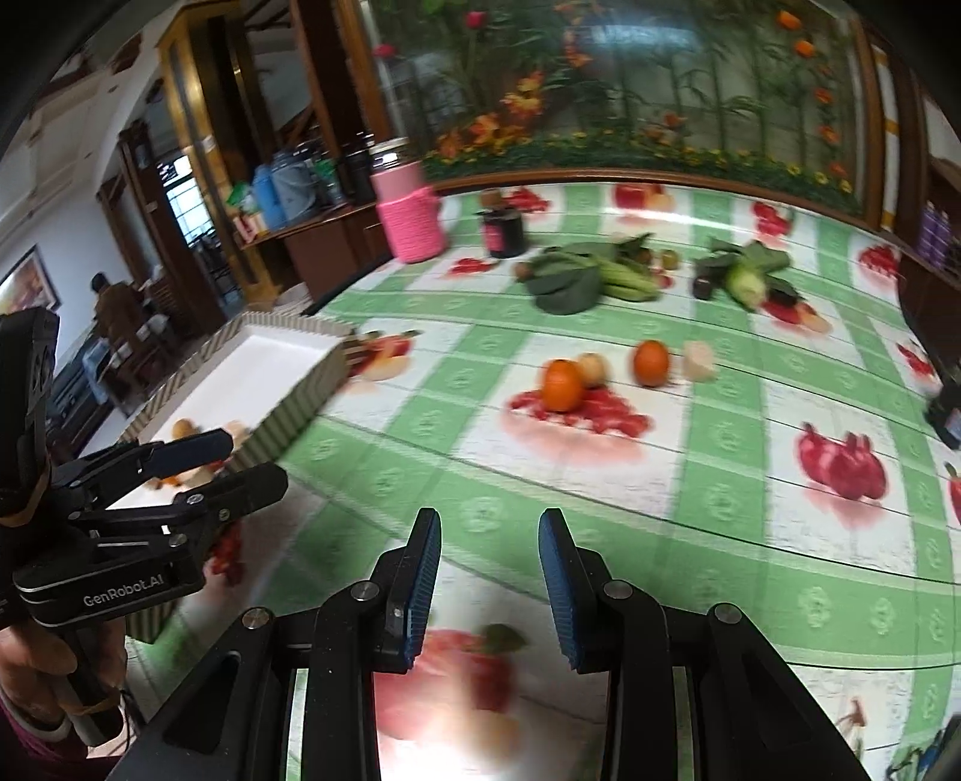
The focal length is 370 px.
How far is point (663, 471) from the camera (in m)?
0.192
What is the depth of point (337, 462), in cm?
24.6
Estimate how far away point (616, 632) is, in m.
0.067
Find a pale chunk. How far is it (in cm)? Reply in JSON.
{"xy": [699, 362], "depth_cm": 21.9}
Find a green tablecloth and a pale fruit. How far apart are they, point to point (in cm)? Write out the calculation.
Green tablecloth: at (691, 480), depth ≈ 18.3 cm
Pale fruit: at (593, 367), depth ≈ 23.2 cm
Offset across the image ≈ 8.2 cm
Depth offset = 23.2 - 18.3 = 4.9 cm
Total distance = √(offset across the image² + depth offset²) = √(8.2² + 4.9²) = 9.6 cm
